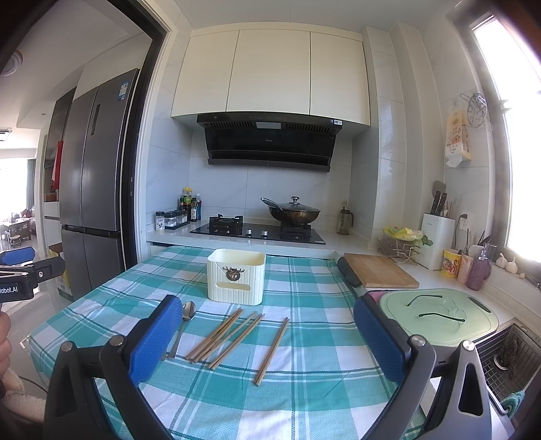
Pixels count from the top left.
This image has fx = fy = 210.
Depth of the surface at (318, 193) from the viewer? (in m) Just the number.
1.485
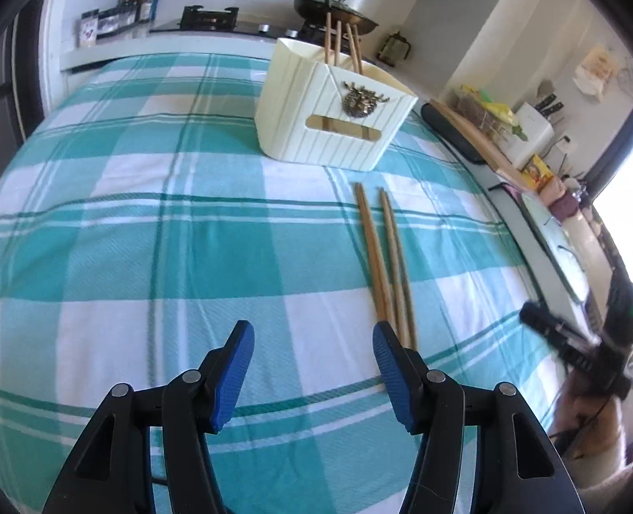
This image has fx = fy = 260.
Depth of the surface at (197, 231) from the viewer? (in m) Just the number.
0.190
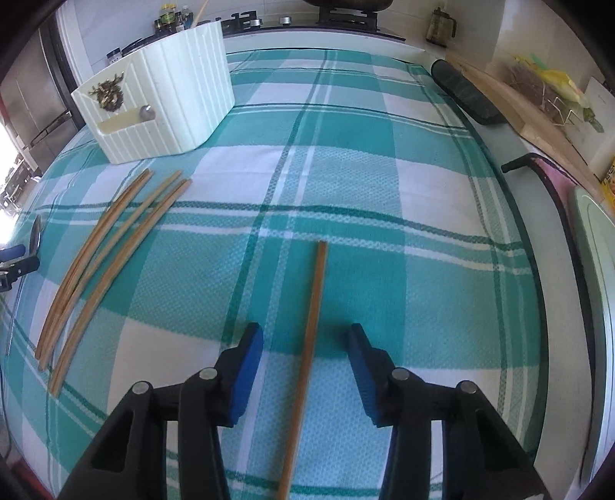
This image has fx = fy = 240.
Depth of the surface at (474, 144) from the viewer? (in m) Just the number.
0.191
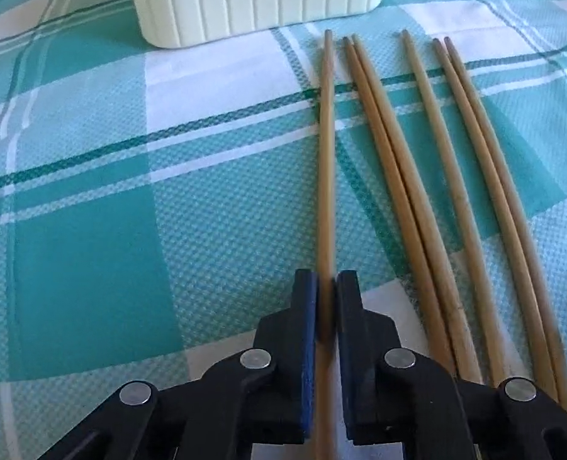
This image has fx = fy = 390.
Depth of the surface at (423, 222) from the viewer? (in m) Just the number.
0.133
